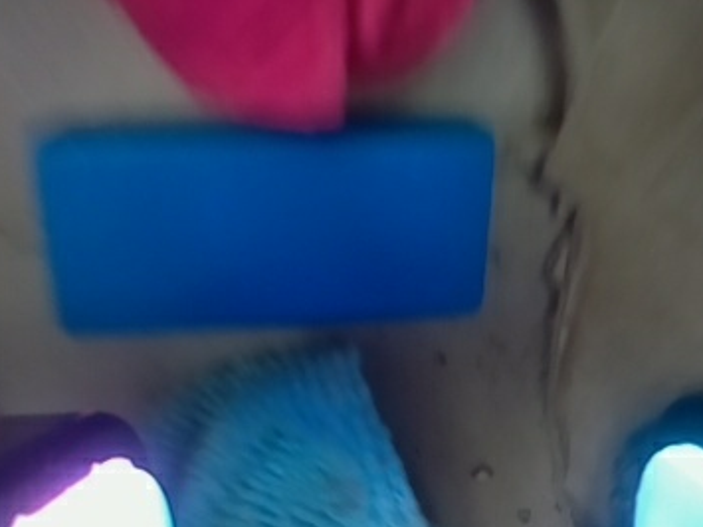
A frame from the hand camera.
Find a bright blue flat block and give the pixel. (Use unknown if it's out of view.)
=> column 268, row 226
